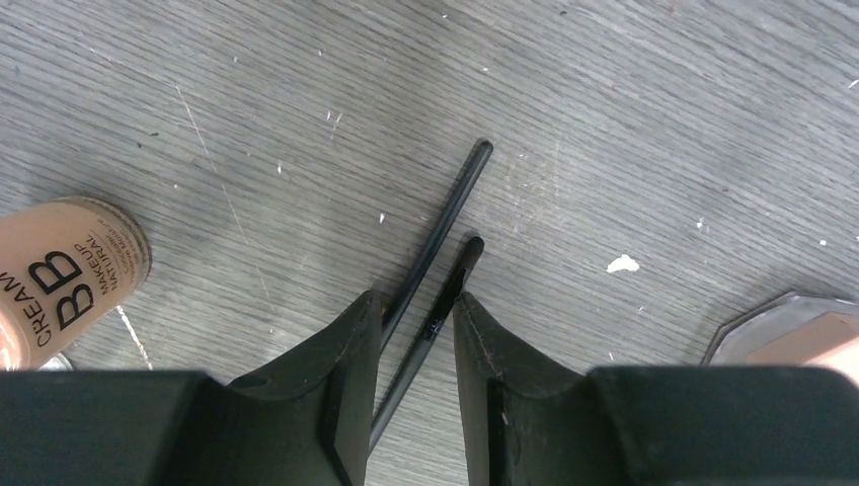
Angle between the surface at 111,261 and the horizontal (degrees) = 89°
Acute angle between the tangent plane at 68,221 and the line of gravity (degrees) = 2°
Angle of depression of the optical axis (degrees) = 68°
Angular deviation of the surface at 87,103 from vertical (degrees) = 90°
